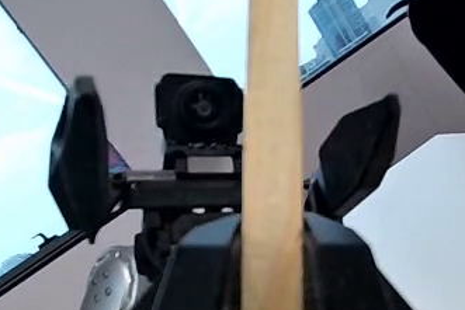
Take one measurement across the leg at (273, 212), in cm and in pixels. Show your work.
Actual size ≈ 1.2 cm
Edges: (242, 212), (302, 212)
Size in pixels = 302 − 242 = 60 px
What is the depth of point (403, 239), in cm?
57.9
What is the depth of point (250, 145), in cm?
8.9
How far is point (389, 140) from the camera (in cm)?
16.5
